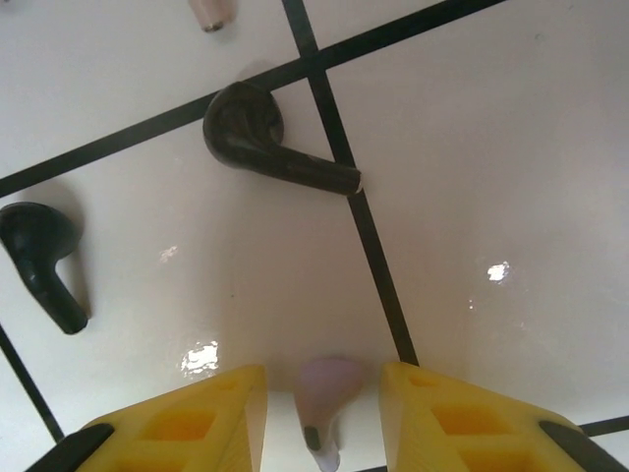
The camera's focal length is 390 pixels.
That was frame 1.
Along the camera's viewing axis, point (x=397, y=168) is 8.1 centimetres out.
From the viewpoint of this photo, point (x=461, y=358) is 9.1 centimetres away.
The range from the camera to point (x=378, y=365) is 9.4 centimetres.
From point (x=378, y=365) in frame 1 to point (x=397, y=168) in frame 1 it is 4.7 centimetres.
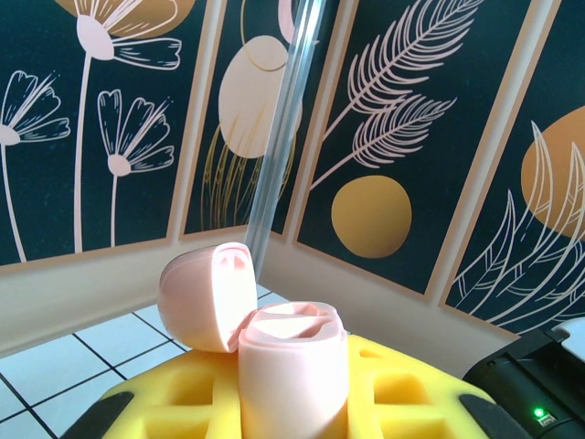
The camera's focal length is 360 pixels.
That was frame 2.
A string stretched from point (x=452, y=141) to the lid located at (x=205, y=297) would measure 70.5 centimetres.
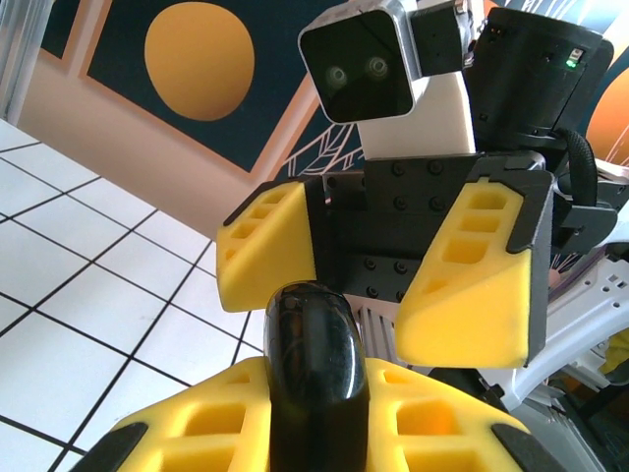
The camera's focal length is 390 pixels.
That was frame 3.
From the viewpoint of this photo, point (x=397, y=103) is 15.0 centimetres away.
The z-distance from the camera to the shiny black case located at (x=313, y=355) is 7.3 centimetres.
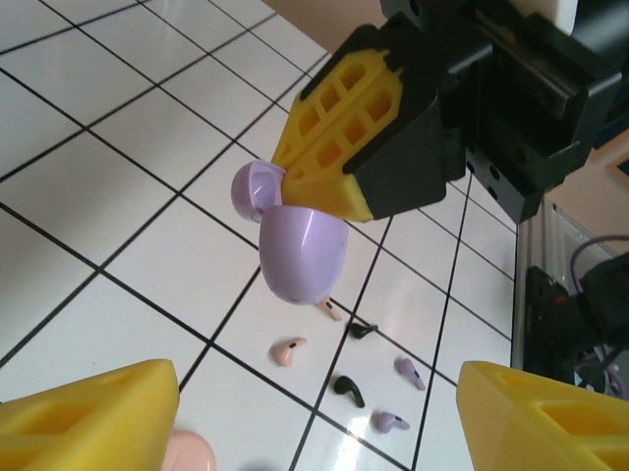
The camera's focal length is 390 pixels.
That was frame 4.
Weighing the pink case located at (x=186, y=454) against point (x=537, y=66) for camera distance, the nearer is point (x=537, y=66).
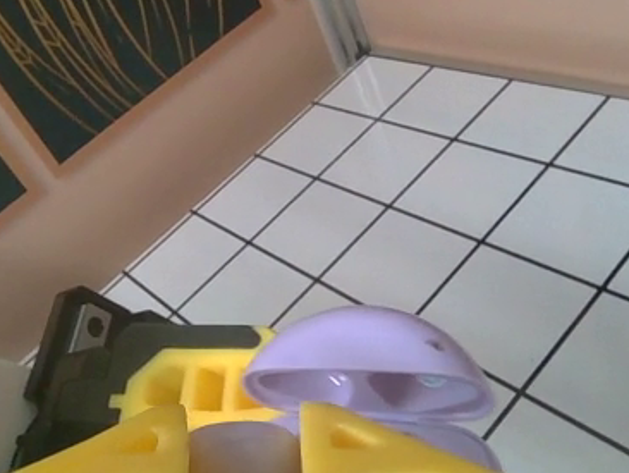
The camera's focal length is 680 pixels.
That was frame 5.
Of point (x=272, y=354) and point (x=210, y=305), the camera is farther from point (x=210, y=305).
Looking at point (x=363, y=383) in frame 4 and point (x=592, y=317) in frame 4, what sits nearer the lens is point (x=363, y=383) in frame 4.
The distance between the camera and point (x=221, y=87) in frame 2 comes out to 66.4 centimetres.
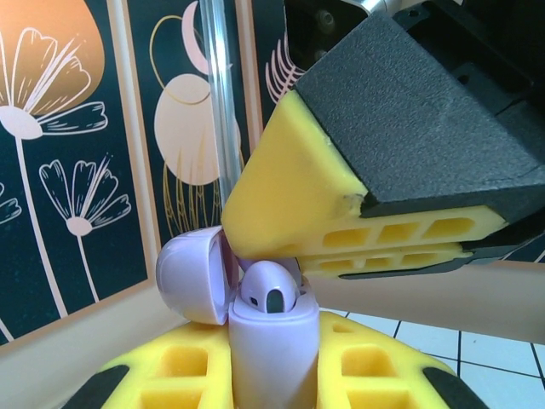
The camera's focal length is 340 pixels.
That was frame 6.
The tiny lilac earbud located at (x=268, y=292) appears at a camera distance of 7.0 centimetres.
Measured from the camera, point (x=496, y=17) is 8.4 centimetres away.
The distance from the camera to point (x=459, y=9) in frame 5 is 74.6 centimetres.
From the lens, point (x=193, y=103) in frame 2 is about 62.2 centimetres away.
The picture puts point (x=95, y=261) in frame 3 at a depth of 45.8 centimetres.
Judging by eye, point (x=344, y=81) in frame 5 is 82.3 centimetres from the camera.
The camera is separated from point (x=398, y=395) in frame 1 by 7.4 centimetres.
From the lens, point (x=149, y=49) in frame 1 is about 8.0 centimetres away.
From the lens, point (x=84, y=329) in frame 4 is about 26.6 centimetres away.
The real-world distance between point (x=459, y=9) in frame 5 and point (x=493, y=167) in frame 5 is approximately 21.7 centimetres.
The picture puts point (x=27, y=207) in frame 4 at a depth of 28.9 centimetres.
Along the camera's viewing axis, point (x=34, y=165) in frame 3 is 54.0 centimetres out.
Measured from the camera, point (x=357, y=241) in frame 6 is 8.0 centimetres away.
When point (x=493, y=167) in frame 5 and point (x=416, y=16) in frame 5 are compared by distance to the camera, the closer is point (x=493, y=167) in frame 5.
